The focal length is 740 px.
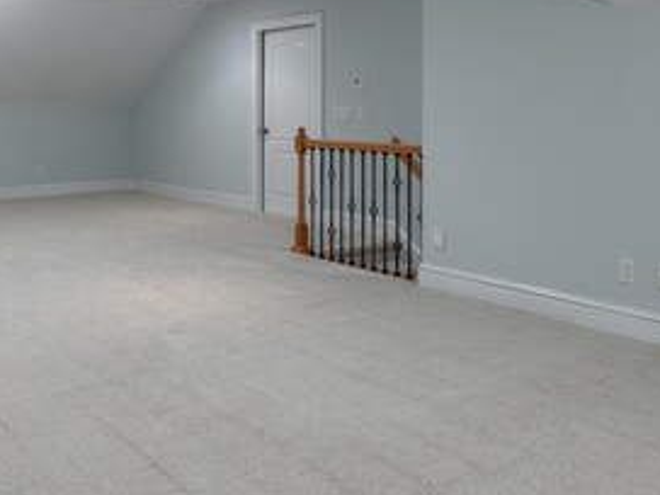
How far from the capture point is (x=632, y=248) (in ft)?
13.8

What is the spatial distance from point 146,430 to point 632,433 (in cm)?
178

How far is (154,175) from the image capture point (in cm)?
949

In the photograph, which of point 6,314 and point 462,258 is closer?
point 6,314

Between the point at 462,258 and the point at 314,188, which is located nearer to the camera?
the point at 462,258

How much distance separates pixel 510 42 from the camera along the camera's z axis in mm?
4515

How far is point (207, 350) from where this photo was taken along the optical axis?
367 cm

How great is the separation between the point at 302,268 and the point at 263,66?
313cm

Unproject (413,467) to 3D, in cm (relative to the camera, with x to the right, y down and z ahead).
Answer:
(25, 71, 268)

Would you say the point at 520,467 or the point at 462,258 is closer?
the point at 520,467

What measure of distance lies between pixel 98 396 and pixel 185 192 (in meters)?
6.16

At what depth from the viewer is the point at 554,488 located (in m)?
2.63

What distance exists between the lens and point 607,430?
311 cm

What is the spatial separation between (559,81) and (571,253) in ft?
3.12

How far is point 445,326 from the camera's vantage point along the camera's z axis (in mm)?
4291

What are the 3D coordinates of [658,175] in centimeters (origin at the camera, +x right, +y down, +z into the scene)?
(160, -39, 408)

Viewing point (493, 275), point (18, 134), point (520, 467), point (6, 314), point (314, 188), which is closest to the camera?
point (520, 467)

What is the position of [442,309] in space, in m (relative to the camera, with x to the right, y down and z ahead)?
(0.62, 0.33, 4.63)

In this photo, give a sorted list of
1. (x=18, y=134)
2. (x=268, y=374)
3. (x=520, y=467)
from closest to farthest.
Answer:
(x=520, y=467) → (x=268, y=374) → (x=18, y=134)

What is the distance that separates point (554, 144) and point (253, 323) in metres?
1.96

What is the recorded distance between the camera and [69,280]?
15.9 feet

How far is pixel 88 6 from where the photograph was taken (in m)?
7.34

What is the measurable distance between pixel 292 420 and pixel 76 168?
725cm
